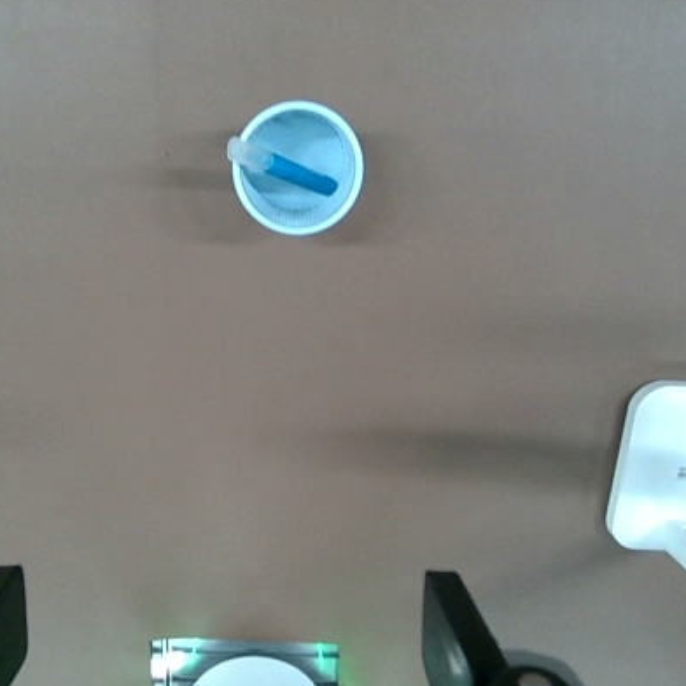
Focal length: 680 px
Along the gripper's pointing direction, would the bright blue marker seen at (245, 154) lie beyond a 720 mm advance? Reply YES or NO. NO
